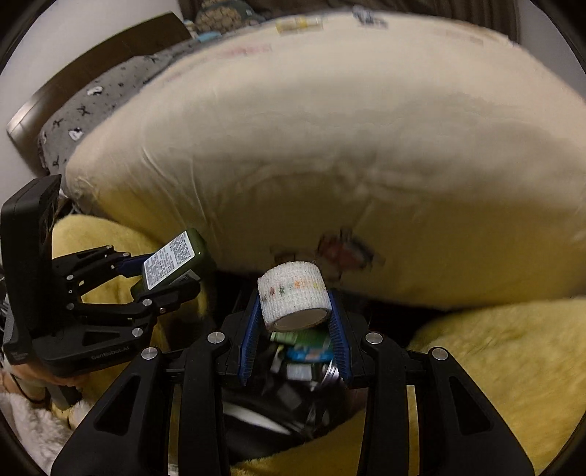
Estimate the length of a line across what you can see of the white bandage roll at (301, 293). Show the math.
Physical size: about 3.2 cm
Edges: (261, 302), (326, 289)
Apparent size = sqrt((326 - 261)^2 + (302 - 289)^2) = 66 px
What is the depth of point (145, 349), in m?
0.06
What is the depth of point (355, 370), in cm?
6.4
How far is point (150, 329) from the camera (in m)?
0.12
